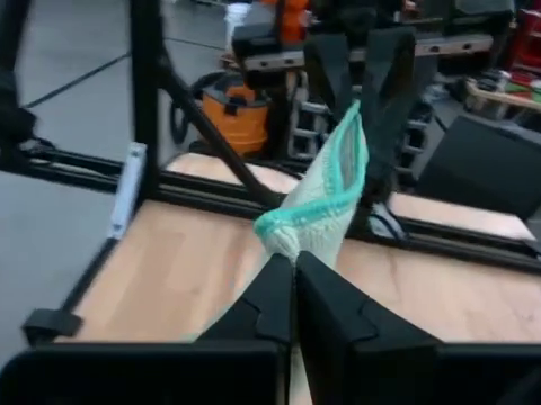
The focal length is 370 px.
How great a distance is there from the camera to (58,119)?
91.17 inches

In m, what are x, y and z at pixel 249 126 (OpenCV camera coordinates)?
(-0.123, -0.439, 2.117)

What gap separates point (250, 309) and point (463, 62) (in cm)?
25.6

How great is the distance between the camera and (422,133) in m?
2.20

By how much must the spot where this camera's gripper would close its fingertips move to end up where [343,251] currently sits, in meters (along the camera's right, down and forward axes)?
(0.112, 0.061, 0.494)

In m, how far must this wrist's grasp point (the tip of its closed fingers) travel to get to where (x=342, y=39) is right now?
0.18

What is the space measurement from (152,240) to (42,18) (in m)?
4.72

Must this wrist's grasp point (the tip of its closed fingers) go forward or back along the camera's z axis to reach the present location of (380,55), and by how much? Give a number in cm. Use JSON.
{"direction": "forward", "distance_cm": 12.4}

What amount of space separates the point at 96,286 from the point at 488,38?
47.3 centimetres

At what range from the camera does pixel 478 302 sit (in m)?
0.56

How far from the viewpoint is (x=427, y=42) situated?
242 millimetres

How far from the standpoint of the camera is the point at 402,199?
2.481 feet

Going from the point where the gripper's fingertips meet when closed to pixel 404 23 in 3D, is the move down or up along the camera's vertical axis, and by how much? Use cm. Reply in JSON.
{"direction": "up", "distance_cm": 13.7}

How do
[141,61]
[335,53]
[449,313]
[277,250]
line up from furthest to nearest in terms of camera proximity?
[449,313] > [141,61] > [335,53] > [277,250]

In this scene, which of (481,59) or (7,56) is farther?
(7,56)

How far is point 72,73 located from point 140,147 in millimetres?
2972

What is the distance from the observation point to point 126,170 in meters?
0.55

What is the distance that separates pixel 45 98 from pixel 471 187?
2805 mm

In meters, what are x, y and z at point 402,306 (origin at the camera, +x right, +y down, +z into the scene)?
(0.188, 0.149, 0.528)

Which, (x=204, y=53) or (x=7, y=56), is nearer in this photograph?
(x=7, y=56)

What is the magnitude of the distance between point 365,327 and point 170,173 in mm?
629

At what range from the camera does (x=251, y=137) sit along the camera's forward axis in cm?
214.8

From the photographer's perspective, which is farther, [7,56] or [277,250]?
[7,56]

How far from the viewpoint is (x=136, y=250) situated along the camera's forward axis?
0.52 meters

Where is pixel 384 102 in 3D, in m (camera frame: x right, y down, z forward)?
(0.074, -0.065, 0.241)

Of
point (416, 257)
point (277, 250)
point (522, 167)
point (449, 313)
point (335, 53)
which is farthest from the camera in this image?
point (522, 167)

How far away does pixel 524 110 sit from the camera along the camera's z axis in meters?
2.01
